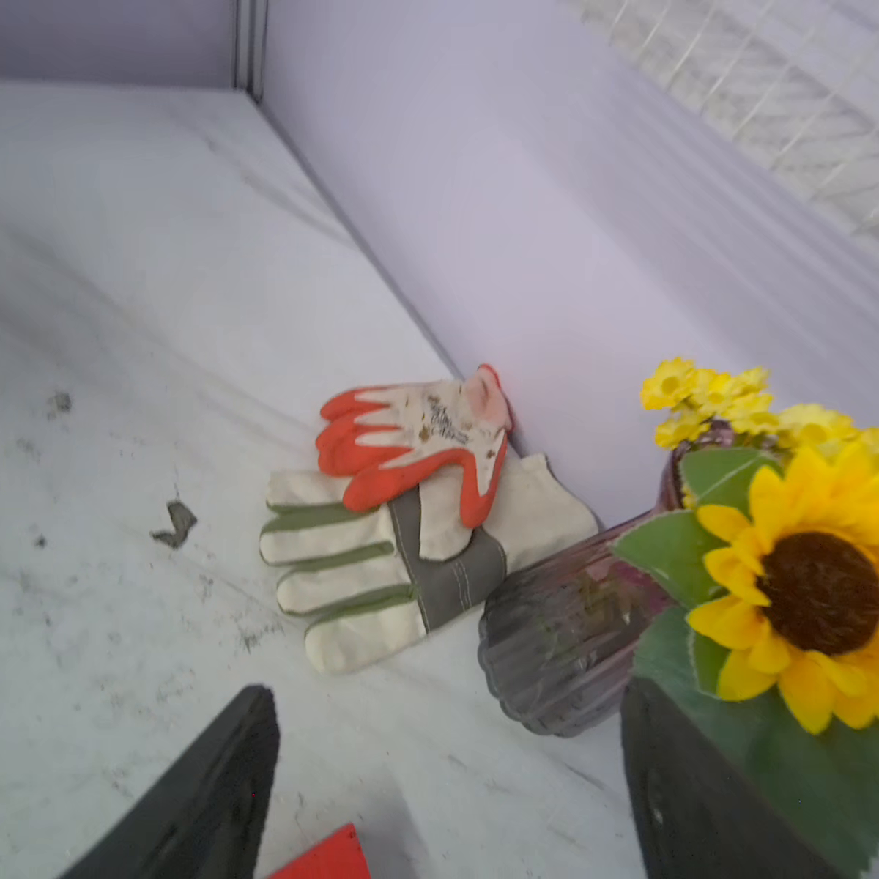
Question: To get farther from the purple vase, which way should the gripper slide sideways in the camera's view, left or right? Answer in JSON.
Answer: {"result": "left"}

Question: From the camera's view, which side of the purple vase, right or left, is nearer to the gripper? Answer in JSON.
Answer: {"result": "left"}

